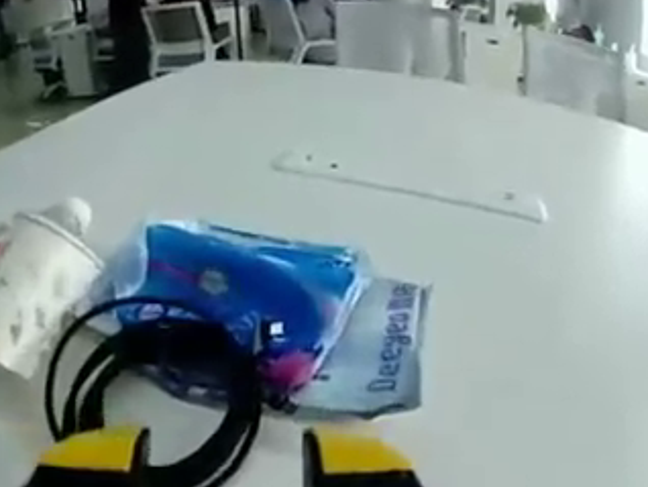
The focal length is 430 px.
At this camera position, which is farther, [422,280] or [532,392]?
[422,280]

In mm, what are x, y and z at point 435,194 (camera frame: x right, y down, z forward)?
(115, -49, 427)

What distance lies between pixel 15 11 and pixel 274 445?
5.93 metres

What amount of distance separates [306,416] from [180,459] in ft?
0.22

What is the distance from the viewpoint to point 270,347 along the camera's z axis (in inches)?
8.42

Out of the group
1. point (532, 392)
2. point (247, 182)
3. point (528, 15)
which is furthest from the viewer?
point (528, 15)

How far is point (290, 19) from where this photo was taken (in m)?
2.44

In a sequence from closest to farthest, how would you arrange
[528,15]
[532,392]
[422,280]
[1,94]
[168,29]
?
[532,392] < [422,280] < [168,29] < [528,15] < [1,94]

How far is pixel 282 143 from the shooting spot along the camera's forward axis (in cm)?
52.3

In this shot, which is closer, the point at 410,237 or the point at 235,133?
the point at 410,237

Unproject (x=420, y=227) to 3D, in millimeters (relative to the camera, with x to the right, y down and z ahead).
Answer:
(87, -14, 373)

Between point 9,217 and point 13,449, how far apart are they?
0.29 metres

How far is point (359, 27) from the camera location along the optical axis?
127.4 centimetres

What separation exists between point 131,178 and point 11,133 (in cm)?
341.8

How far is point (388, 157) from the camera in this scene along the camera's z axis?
1.635ft

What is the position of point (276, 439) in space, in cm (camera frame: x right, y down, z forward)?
(-2.0, 9.8, 19.7)

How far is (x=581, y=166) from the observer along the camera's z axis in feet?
1.78

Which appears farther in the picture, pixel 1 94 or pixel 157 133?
pixel 1 94

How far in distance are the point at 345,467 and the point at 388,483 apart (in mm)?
11

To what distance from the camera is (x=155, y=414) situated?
199 millimetres

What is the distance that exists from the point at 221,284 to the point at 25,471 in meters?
0.16

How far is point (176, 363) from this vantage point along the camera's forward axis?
0.714 feet

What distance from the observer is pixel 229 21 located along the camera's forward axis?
3219 mm
